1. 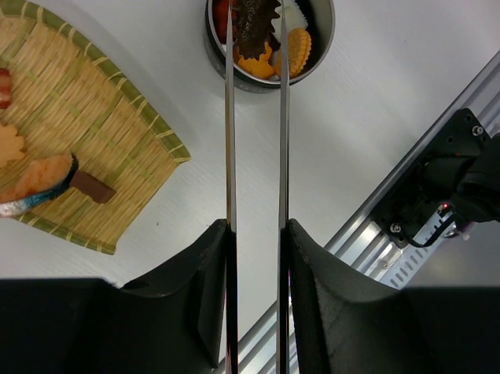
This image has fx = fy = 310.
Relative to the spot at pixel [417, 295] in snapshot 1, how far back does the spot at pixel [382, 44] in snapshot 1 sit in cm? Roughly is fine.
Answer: Around 33 cm deeper.
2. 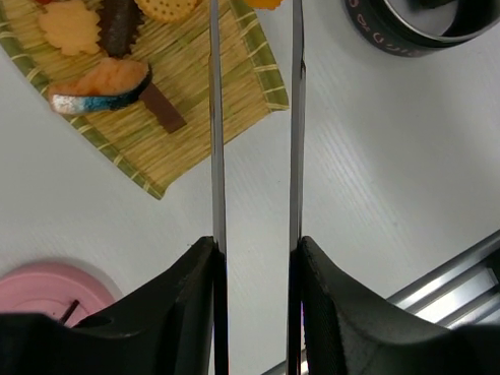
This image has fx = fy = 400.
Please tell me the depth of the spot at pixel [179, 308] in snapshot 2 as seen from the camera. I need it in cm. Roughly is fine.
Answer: Around 8 cm.
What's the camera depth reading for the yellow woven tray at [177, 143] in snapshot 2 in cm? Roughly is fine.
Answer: Approximately 30 cm.
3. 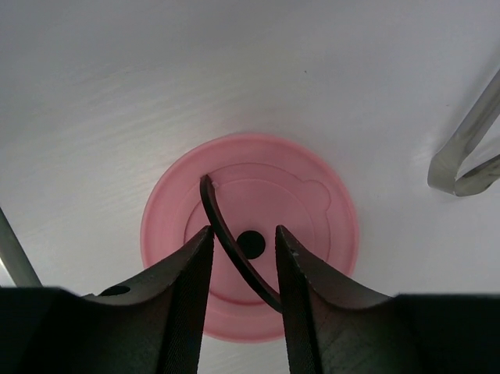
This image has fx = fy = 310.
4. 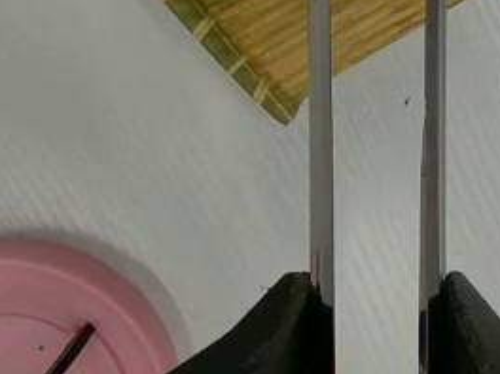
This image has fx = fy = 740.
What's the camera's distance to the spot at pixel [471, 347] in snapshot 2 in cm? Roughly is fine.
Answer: 3 cm or so.
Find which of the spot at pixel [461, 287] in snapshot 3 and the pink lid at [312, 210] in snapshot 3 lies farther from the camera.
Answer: The spot at pixel [461, 287] in snapshot 3, it's more distant.
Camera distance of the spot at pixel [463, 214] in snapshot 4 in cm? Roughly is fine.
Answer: I'd estimate 29 cm.
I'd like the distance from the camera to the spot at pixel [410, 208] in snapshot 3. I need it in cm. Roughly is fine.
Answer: 19 cm, roughly.
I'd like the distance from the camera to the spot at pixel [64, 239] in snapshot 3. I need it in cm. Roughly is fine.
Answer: 18 cm from the camera.
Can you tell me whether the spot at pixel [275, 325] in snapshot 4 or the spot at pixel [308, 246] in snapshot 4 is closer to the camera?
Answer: The spot at pixel [275, 325] in snapshot 4, it seems.
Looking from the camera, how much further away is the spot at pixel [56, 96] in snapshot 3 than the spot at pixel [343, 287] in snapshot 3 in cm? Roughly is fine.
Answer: The spot at pixel [56, 96] in snapshot 3 sits 9 cm further back.
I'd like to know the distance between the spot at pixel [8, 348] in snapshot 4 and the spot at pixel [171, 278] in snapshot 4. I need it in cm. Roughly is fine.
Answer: Somewhere around 7 cm.
